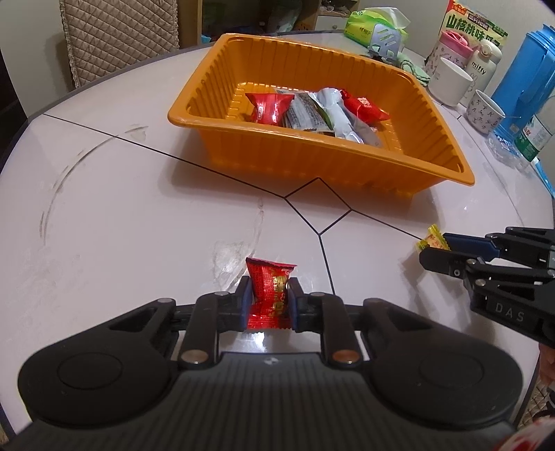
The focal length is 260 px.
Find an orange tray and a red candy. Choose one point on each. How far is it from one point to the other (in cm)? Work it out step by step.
Orange tray: pixel (264, 66), depth ~ 30.2 cm
Red candy: pixel (269, 309), depth ~ 14.6 cm
Offset across the image ~ 25.7 cm
Depth offset = 30.2 - 14.6 = 15.6 cm
Distance = sqrt(offset across the image**2 + depth offset**2) = sqrt(25.7**2 + 15.6**2) = 30.1 cm
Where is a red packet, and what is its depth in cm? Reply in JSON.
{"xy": [361, 107], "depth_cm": 27.6}
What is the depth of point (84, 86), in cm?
29.4
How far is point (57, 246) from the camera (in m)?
0.169
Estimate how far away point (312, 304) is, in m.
0.102
